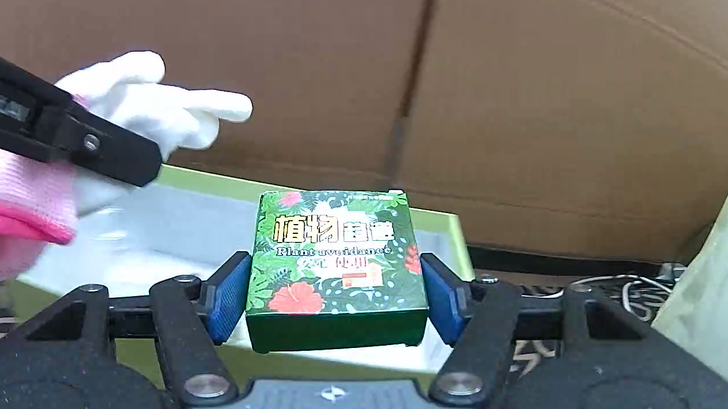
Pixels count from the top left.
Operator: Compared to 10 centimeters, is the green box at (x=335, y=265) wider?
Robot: No.
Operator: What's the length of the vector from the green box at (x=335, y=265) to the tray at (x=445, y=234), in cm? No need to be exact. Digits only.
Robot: 22
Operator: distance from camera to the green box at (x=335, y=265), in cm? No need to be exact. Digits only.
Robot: 13
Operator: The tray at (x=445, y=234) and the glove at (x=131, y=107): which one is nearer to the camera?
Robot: glove
